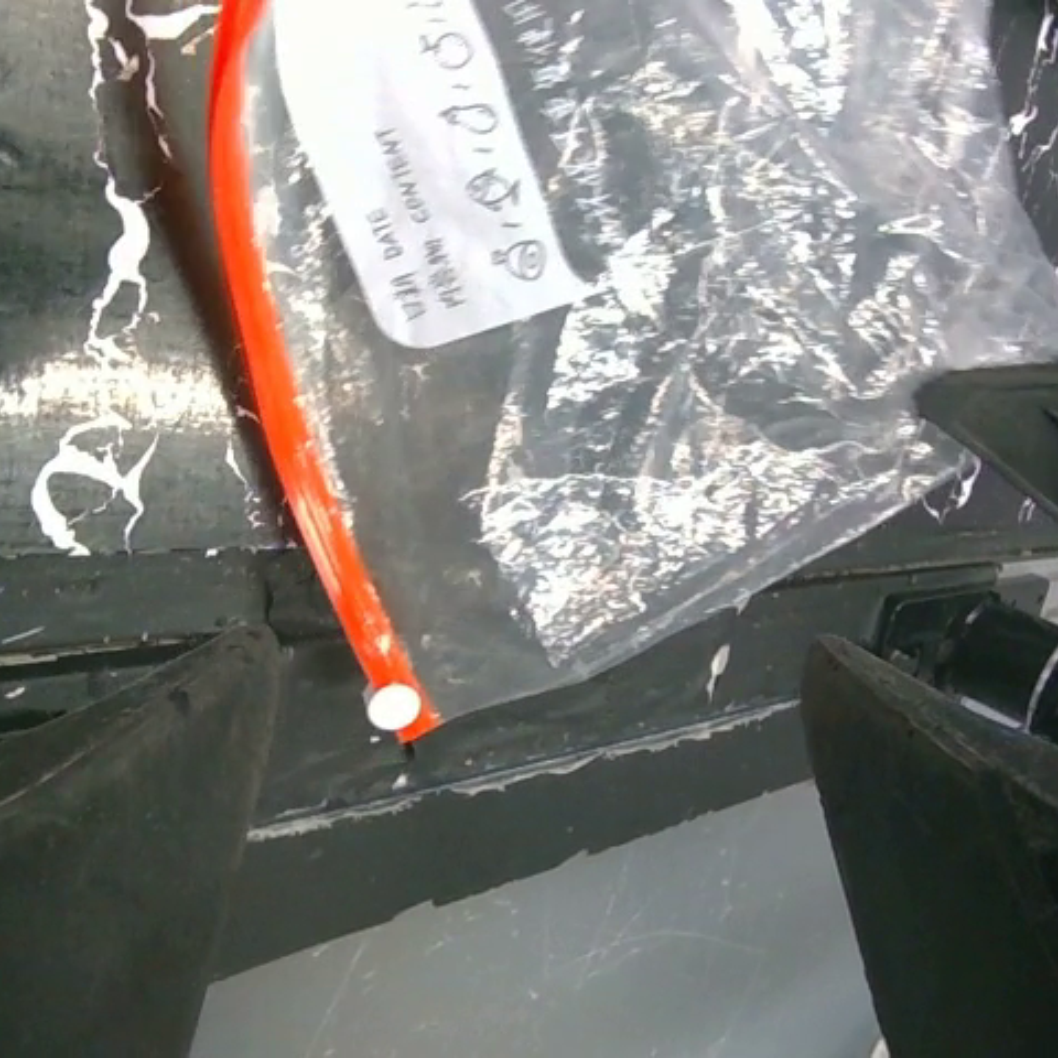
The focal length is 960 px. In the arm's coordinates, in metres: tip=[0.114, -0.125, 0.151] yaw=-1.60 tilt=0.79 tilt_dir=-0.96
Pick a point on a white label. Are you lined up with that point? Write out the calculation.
White label: at (437, 166)
Spot straight below the gripper: (198, 424)
Gap right in the image ≈ 0.058 m
Gap up in the image ≈ 0.063 m
Image right, in the arm's axes = (cos(yaw), sin(yaw)) = (cos(-1.60), sin(-1.60)) = (-0.029, -1.000)
Image up, in the arm's axes = (-sin(yaw), cos(yaw)) = (1.000, -0.029)
Move = gap right × image right + gap up × image up = 0.058 × (-0.029, -1.000) + 0.063 × (1.000, -0.029) = (0.061, -0.060) m
Target = tip + move = (0.114, -0.125) + (0.061, -0.060) = (0.175, -0.185) m
Length of the move = √(0.061² + (-0.060)²) = 0.086 m
Lined up (within 0.02 m)? 0.086 ≥ 0.02, so no
